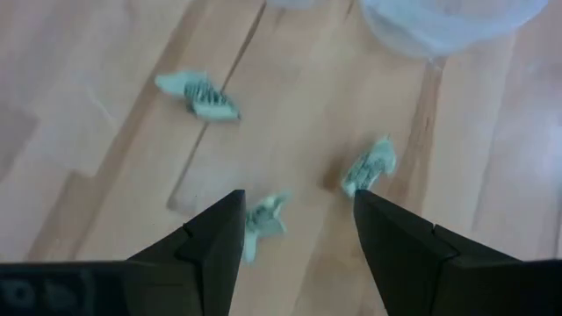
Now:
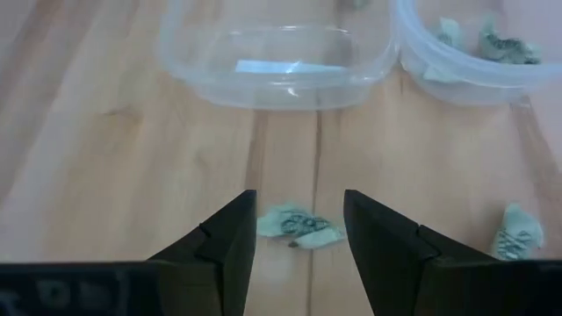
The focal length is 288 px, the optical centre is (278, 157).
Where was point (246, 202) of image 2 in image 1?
on the gripper
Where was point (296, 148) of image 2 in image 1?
[229, 29]
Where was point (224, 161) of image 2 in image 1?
[155, 16]
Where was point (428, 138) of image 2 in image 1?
[349, 64]
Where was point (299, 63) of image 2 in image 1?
out of view
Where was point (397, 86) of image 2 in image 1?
[344, 8]
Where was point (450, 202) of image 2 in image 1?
[340, 122]
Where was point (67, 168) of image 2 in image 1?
out of view
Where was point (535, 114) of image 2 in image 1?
[441, 78]
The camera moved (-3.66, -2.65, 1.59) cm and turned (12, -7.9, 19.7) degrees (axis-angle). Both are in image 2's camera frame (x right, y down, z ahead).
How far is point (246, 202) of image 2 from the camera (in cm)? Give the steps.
Match in image 1: it moves with the camera, so can't triangulate
Depth ≈ 9.2 cm
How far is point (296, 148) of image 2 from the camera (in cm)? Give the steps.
Match in image 1: (229, 29)
Lens distortion: small
With the camera's turn undone = (229, 29) rotated by (-12, 7.9, -19.7) degrees = (243, 112)
Parallax in x = 243 − 296 = -53 px
Pixels from centre = 243 − 278 = -35 px
Depth = (focal length × move right − pixels from centre × move ahead) / parallax = (288 × (-3.66) − (-35) × 1.59) / (-53) = (-1054.08 − (-55.65)) / (-53) = -998.43 / (-53) = 18.8 cm
